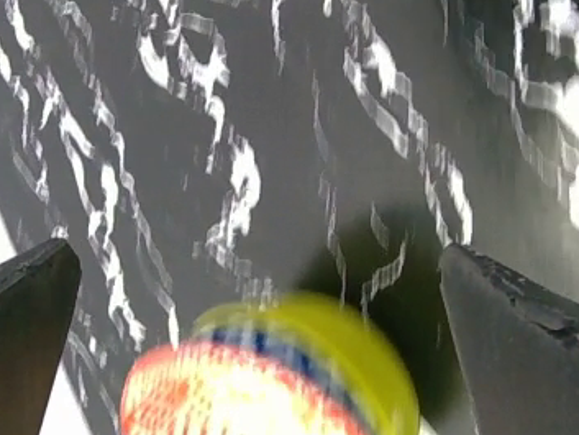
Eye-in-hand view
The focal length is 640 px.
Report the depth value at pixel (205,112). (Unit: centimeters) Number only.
30.2
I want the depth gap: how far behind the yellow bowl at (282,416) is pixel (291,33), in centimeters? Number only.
3.4
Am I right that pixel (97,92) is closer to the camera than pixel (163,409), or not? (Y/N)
N.
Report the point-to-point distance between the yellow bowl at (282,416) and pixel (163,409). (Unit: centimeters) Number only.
6.9
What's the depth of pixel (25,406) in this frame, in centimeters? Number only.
11.2
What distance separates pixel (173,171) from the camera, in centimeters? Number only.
33.0
